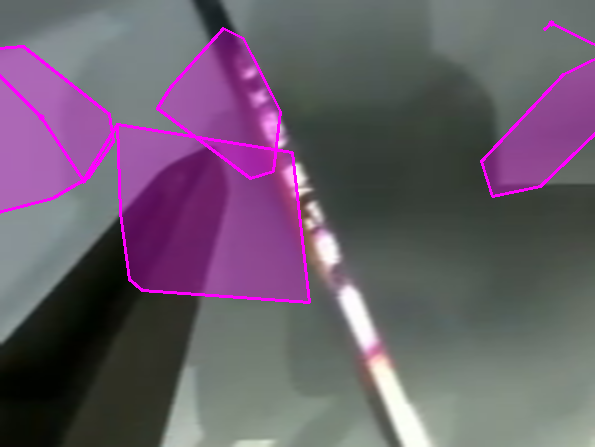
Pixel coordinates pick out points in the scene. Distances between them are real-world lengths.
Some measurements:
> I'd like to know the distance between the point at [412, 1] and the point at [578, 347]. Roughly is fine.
roughly 3 inches
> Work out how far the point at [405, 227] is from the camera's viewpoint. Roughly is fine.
roughly 6 inches
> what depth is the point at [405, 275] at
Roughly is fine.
roughly 6 inches
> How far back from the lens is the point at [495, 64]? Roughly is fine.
roughly 6 inches
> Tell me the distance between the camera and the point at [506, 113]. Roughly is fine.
roughly 6 inches
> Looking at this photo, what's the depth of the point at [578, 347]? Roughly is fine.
roughly 6 inches
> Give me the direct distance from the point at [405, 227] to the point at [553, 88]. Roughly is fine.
roughly 2 inches
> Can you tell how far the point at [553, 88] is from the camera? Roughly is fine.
roughly 6 inches
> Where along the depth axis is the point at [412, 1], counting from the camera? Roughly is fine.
roughly 6 inches
